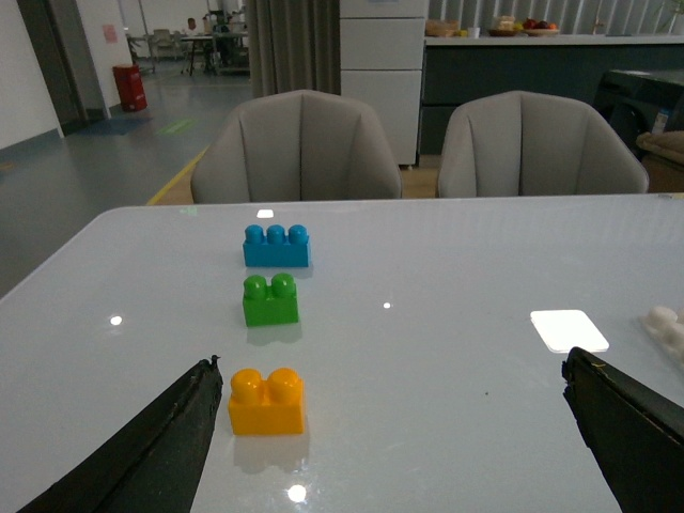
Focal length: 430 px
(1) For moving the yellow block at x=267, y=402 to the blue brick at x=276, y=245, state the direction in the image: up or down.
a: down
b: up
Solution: b
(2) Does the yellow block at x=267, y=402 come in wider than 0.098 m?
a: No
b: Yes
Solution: a
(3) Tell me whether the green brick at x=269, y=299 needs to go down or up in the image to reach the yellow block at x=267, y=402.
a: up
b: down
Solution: b
